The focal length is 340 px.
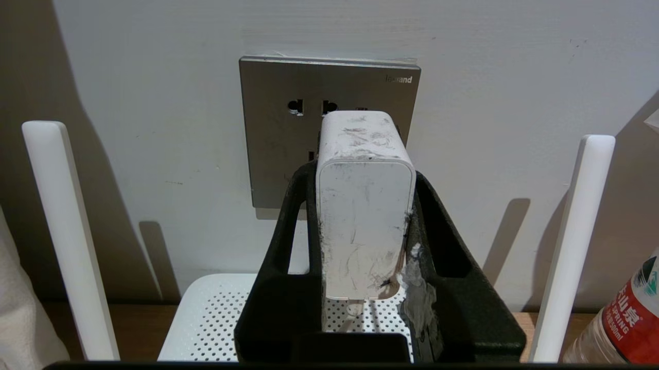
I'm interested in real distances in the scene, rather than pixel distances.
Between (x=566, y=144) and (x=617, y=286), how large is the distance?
16.6 centimetres

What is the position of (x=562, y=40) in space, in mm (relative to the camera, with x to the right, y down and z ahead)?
(114, -74, 163)

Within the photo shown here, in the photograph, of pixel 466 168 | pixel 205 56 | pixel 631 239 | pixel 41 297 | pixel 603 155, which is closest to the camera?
pixel 603 155

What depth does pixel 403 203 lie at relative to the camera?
10.7 cm

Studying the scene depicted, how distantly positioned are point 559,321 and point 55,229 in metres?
0.254

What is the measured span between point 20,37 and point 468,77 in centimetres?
22.4

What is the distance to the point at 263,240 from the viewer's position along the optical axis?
24.3cm

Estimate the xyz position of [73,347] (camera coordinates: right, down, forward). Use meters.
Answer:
(-0.196, 0.119, 0.249)

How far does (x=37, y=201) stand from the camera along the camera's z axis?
0.222 meters

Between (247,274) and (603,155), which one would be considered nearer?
(603,155)

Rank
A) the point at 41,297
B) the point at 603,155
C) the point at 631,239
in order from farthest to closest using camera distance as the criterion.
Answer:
1. the point at 41,297
2. the point at 631,239
3. the point at 603,155

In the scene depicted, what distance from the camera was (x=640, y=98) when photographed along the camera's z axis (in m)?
0.182

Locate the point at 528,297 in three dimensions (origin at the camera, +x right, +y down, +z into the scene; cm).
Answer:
(17.0, 9.3, 28.6)

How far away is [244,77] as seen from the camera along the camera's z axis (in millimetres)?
163

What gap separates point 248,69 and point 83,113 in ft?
0.339

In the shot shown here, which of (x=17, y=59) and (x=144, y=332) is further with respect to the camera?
(x=144, y=332)

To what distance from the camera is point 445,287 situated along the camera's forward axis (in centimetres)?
7.8

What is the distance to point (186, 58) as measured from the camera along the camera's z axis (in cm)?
16.6

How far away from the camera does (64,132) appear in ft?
0.430

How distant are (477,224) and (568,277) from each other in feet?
0.229

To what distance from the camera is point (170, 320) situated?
0.888ft

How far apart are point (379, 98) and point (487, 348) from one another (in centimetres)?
13.1

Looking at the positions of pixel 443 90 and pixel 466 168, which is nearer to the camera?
pixel 443 90
